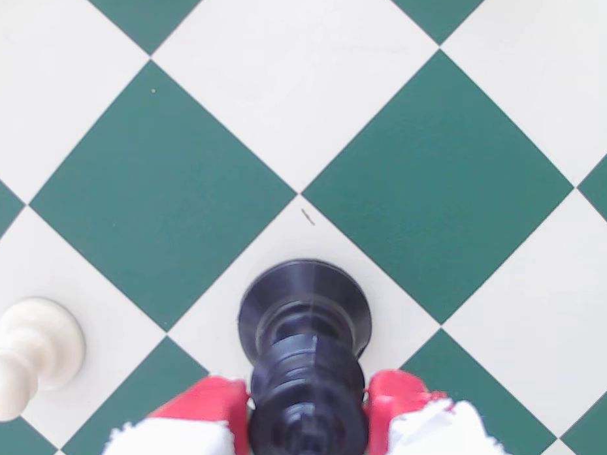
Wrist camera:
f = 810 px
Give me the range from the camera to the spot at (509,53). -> 13.6 cm
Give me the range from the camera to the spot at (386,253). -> 14.3 cm
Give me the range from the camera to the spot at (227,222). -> 14.3 cm
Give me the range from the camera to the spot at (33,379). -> 12.9 cm
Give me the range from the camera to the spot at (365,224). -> 14.2 cm
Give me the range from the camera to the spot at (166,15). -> 13.6 cm
